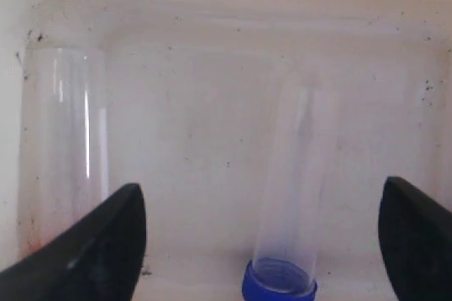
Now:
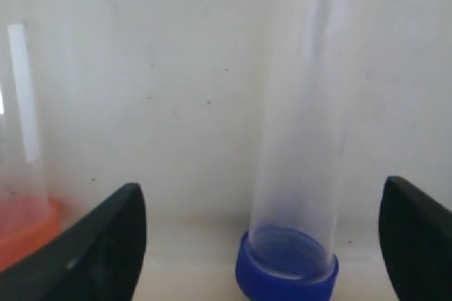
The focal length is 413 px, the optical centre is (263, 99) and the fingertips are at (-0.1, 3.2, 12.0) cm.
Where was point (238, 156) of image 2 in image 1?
[246, 203]
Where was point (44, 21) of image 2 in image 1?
[120, 106]
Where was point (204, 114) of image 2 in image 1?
[224, 172]
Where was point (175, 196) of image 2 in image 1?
[198, 233]
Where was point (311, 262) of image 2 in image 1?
[297, 282]
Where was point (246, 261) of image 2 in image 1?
[250, 279]
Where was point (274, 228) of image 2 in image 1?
[270, 259]
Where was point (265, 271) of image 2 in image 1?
[264, 287]
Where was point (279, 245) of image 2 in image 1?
[274, 270]
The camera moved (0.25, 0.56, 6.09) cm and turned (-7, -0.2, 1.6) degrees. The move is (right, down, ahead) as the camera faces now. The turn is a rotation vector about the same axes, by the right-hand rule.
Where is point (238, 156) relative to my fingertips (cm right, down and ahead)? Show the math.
Match in image 1: (246, 203)
Lens distortion: small
Without the rotation = (246, 203) rotated by (7, 0.2, -1.6) degrees = (250, 151)
Disparity in x = 250 - 238 = 12 px
Pixels from centre = 250 - 263 = -13 px
Depth = (focal length * move right - pixels from centre * move ahead) / disparity = (413 * 0.25 - (-13) * 6.09) / 12 = (103.25 - (-79.17)) / 12 = 182.42 / 12 = 15.2 cm
Right of the camera = (x - centre x) * depth / focal length = (238 - 263) * 15.2 / 413 = -0.9 cm
Down from the camera = (y - centre y) * depth / focal length = (156 - 99) * 15.2 / 413 = 2.1 cm
Offset = (right, down, depth) - fingertips = (-0.9, 2.1, 15.2) - (-0.1, 3.2, 12.0) = (-0.8, -1.1, 3.2) cm
Would closing now pinch that exact spot? no
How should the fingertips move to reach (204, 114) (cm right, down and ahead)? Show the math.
Match in image 1: (224, 172)
Lens distortion: small
Without the rotation = (224, 172) rotated by (7, 0.2, -1.6) degrees = (227, 122)
Disparity in x = 227 - 204 = 23 px
Pixels from centre = 227 - 263 = -36 px
Depth = (focal length * move right - pixels from centre * move ahead) / disparity = (413 * 0.25 - (-36) * 6.09) / 23 = (103.25 - (-219.24)) / 23 = 322.49 / 23 = 14.0 cm
Right of the camera = (x - centre x) * depth / focal length = (204 - 263) * 14.0 / 413 = -2.0 cm
Down from the camera = (y - centre y) * depth / focal length = (114 - 99) * 14.0 / 413 = 0.5 cm
Offset = (right, down, depth) - fingertips = (-2.0, 0.5, 14.0) - (-0.1, 3.2, 12.0) = (-1.9, -2.7, 2.0) cm
Would closing now pinch that exact spot? no
